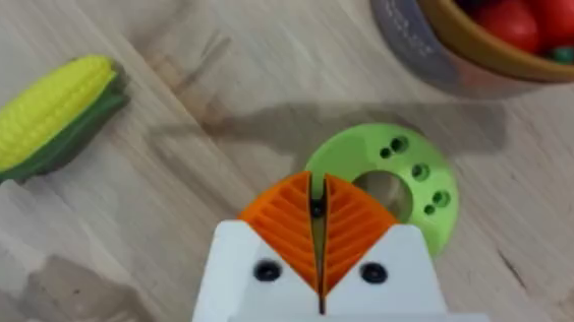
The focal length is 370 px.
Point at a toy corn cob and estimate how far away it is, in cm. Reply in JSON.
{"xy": [47, 117], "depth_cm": 18.4}
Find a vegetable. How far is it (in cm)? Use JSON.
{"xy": [408, 172], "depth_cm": 19.7}
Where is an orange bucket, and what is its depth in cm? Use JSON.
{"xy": [489, 45], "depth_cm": 12.2}
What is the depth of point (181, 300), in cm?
22.7
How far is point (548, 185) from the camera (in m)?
0.223
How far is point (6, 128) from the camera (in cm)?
18.3
